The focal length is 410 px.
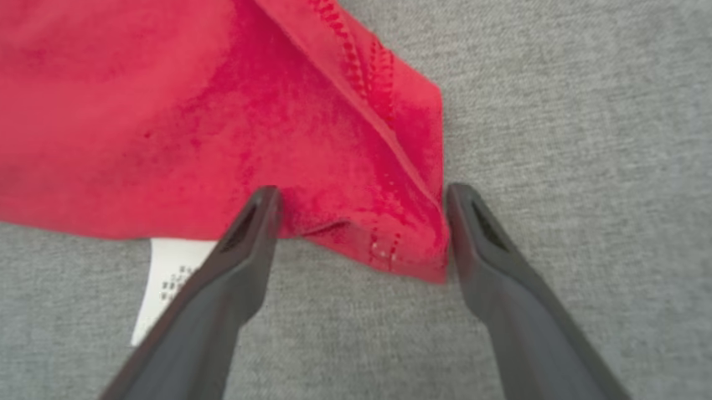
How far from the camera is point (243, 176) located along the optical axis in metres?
0.110

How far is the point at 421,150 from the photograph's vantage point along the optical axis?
0.099 meters

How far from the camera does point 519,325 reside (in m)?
0.072

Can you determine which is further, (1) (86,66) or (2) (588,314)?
(1) (86,66)

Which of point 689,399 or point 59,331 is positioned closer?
point 689,399

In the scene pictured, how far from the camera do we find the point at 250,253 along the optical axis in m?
0.084

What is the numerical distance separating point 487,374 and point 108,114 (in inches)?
4.72

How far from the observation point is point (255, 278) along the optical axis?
0.279 ft

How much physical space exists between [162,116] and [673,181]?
125mm

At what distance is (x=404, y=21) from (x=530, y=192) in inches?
2.22

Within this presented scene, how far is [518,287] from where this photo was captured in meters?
0.076

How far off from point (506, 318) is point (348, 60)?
0.066 meters

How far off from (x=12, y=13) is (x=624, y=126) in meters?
0.185

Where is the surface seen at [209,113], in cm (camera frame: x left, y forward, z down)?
(4.0, 11.0, -2.4)

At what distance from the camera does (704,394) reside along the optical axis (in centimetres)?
8.6

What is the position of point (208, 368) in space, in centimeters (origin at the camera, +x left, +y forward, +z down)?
(2.4, 6.8, 2.7)

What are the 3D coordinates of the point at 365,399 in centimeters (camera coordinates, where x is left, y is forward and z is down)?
(-0.2, 10.0, 4.6)

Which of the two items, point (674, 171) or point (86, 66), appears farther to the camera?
point (86, 66)

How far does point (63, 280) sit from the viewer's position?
120 mm

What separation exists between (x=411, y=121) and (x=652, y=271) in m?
0.061

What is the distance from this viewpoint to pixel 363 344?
101 mm
